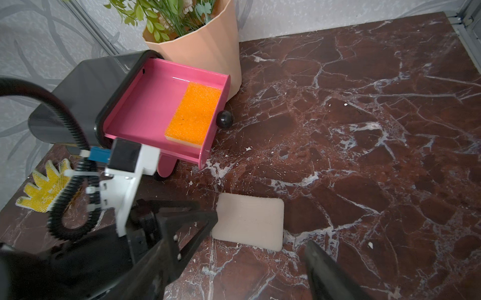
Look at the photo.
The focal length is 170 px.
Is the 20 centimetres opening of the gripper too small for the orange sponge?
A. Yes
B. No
B
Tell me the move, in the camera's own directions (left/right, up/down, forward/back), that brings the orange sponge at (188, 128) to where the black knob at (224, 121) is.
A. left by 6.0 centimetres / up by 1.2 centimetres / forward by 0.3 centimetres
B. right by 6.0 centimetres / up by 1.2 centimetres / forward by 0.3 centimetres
B
